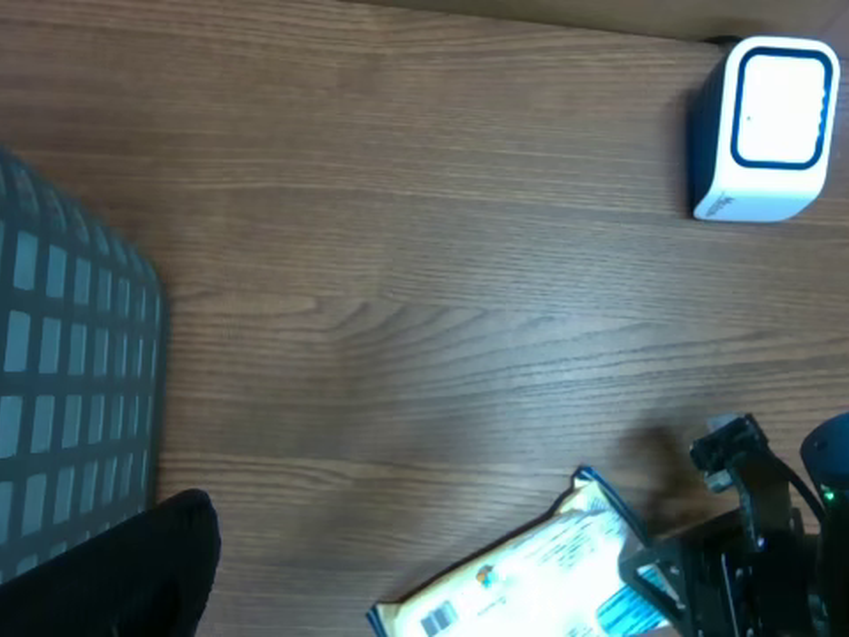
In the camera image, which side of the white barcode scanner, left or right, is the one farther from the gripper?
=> Right.
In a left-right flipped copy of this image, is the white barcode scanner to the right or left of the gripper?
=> Left.
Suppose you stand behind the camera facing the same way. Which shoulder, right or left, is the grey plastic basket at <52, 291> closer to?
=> Left.
